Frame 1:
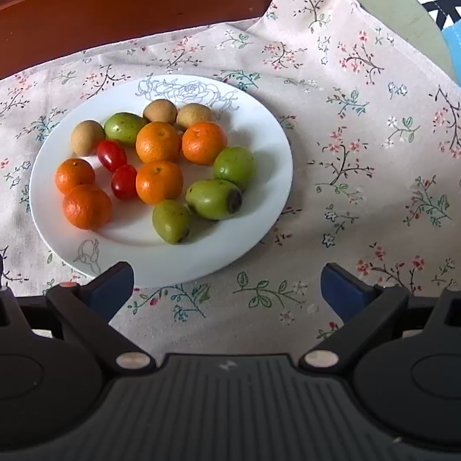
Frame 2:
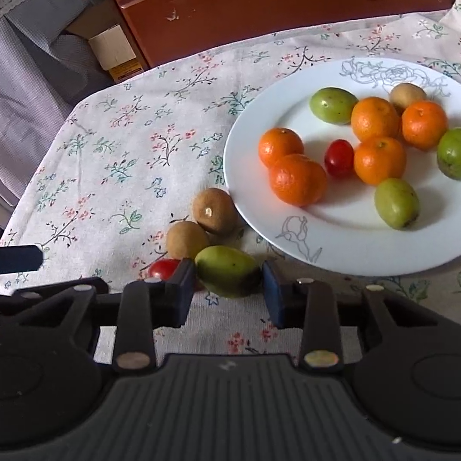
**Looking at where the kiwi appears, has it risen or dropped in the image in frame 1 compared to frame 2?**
Risen.

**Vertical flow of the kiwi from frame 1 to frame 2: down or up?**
Down.

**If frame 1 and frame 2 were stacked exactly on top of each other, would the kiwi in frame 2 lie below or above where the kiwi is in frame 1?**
Below.

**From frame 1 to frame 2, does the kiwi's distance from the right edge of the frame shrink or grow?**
Shrink.

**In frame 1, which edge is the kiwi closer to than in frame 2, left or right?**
Left.

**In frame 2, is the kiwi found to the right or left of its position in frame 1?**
Right.

